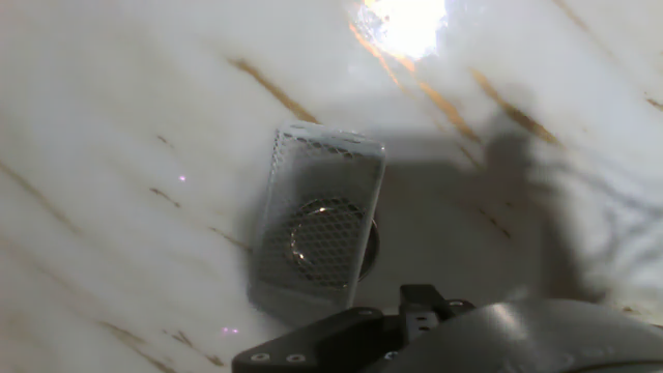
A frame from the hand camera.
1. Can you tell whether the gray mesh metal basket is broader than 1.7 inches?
yep
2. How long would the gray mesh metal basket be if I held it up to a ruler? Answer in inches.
Probably 5.3 inches.
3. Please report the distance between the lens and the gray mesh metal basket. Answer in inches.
Somewhere near 11.8 inches.
